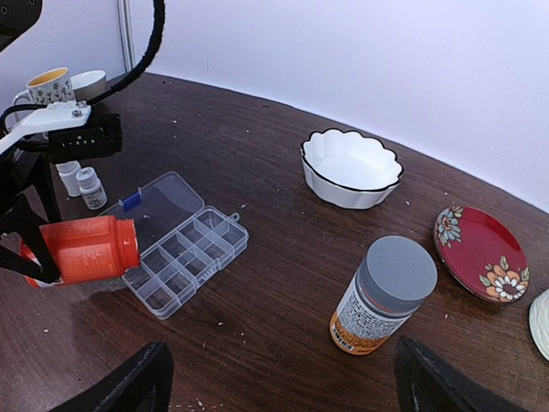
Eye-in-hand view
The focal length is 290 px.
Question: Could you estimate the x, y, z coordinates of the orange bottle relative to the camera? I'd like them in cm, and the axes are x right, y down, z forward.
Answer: (-14.4, 3.5, 19.2)

